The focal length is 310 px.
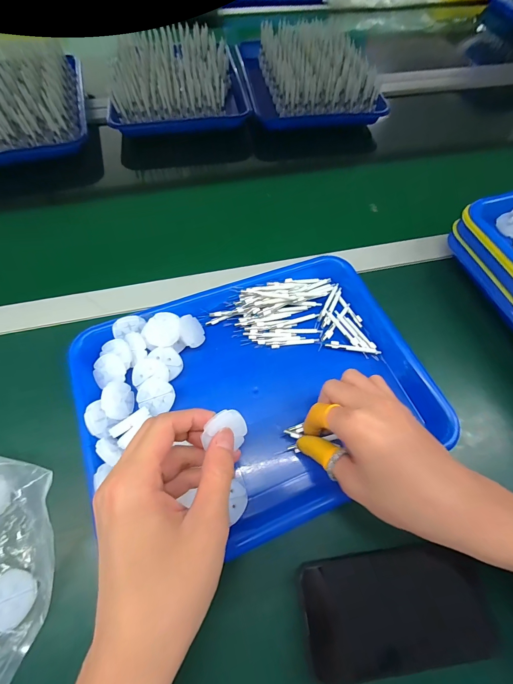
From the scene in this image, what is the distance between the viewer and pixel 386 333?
34.1cm

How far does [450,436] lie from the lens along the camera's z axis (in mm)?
289

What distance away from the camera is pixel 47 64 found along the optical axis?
520 millimetres

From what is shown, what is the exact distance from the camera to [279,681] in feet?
0.75

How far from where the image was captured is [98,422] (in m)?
0.28

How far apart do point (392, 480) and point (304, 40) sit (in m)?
0.76

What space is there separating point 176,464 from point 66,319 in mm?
234

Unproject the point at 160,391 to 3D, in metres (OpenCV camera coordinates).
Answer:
(-0.092, 0.048, 0.297)

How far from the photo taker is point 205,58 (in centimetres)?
54.4

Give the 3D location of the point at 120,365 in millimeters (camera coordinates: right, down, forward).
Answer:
(-136, 24, 308)

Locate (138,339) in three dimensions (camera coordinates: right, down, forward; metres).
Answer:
(-0.121, -0.003, 0.316)

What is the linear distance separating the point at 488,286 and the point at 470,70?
0.94 m

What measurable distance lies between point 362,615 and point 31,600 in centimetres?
41.8

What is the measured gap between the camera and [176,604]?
0.16m

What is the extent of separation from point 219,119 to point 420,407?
0.56 metres

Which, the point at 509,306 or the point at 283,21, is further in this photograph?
the point at 283,21

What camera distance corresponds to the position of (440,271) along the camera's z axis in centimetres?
41.7

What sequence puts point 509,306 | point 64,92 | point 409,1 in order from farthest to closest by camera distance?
point 409,1 > point 64,92 > point 509,306

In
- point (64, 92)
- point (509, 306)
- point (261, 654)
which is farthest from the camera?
point (64, 92)

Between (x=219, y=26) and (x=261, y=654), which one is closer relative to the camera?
(x=261, y=654)

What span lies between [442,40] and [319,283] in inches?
40.79

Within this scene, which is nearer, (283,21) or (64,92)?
(64,92)

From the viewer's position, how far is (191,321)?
0.34 metres
